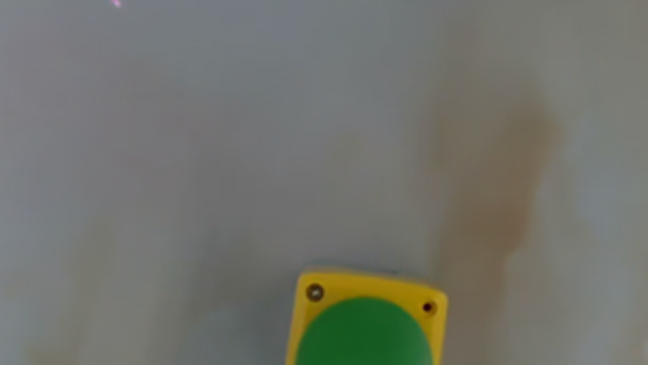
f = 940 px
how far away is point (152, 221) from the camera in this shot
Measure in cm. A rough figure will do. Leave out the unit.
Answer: 49
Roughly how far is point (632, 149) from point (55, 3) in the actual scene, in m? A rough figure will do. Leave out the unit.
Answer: 0.31
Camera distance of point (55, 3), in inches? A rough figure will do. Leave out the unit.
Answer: 19
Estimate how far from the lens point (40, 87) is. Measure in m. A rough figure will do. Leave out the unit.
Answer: 0.49
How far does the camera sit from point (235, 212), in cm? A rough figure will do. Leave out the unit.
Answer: 49
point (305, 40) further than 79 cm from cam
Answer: No.
